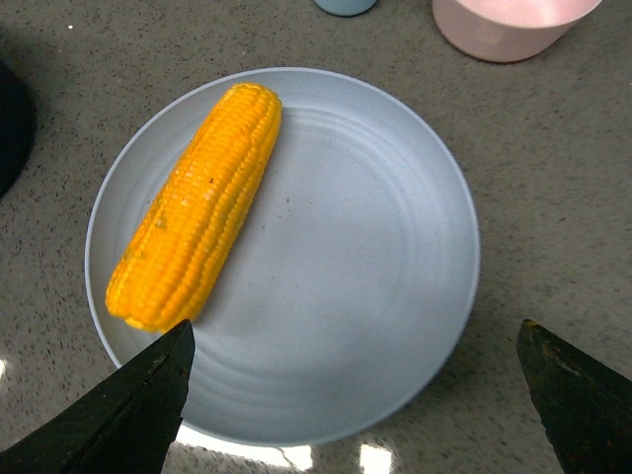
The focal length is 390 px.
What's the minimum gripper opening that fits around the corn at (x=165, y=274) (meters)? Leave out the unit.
0.047
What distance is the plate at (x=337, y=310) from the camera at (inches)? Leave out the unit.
9.2
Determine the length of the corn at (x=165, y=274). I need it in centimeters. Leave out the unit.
15.5
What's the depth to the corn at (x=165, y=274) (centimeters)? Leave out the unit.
19.9
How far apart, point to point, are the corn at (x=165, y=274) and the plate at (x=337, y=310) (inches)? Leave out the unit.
3.9
